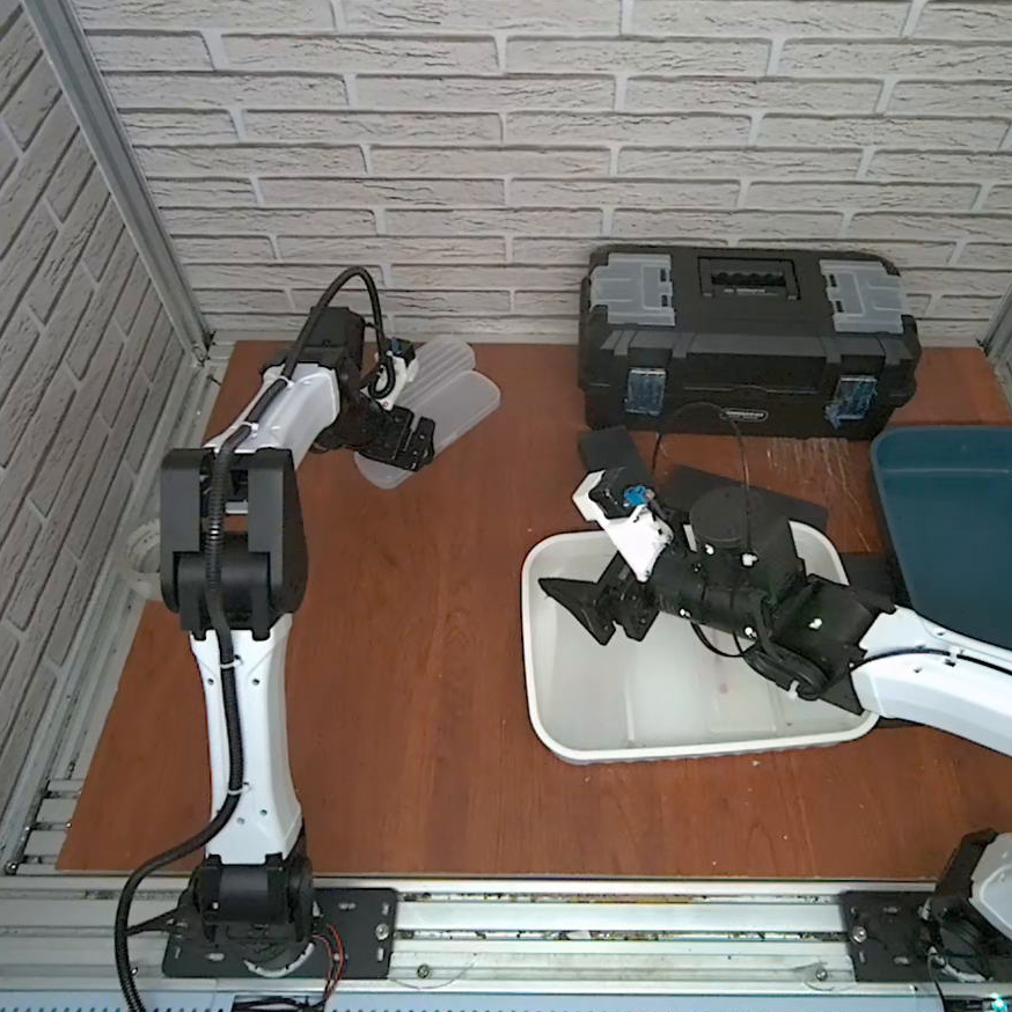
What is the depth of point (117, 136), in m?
1.00
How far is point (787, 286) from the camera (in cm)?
105.0
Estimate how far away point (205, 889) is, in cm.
65.4
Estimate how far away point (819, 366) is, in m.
1.00
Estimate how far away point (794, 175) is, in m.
1.07
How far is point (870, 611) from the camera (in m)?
0.60
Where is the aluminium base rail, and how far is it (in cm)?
(469, 969), 74.4 cm
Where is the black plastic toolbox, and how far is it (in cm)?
(695, 339), 99.6 cm
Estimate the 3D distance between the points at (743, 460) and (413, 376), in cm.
44.2
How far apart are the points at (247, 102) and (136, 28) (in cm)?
13.1
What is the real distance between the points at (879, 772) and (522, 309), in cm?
75.0
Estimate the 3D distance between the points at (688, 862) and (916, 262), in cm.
83.1
